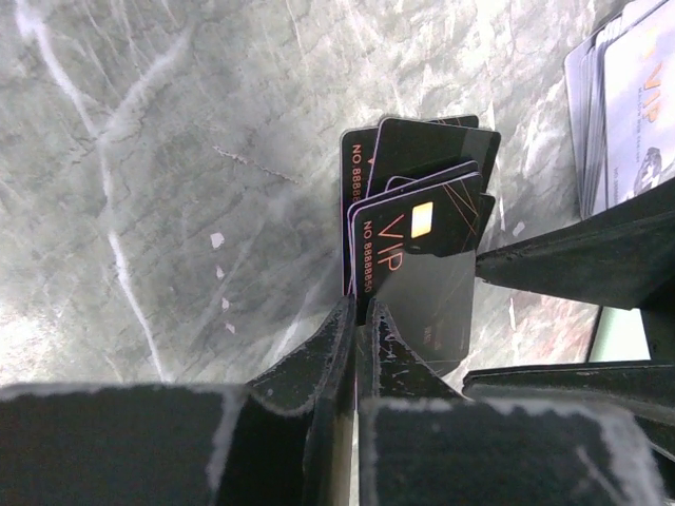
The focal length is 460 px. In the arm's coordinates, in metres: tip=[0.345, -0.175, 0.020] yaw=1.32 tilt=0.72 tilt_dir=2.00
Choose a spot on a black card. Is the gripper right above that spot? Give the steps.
Black card: pixel (413, 231)
Where the gripper would land: (348, 294)
Error right in the image ≈ 0.019 m
Error up in the image ≈ 0.023 m
Image right, in the arm's axes = (cos(yaw), sin(yaw)) = (cos(1.32), sin(1.32)) = (0.248, 0.969)
Image up, in the arm's axes = (-sin(yaw), cos(yaw)) = (-0.969, 0.248)
Move = error right * image right + error up * image up = 0.019 * (0.248, 0.969) + 0.023 * (-0.969, 0.248) = (-0.018, 0.024) m
Goal = tip + move = (0.345, -0.175) + (-0.018, 0.024) = (0.327, -0.151) m
Distance to move = sqrt((-0.018)^2 + 0.024^2) = 0.030 m
Lined up (within 0.02 m)? 0.030 >= 0.02, so no
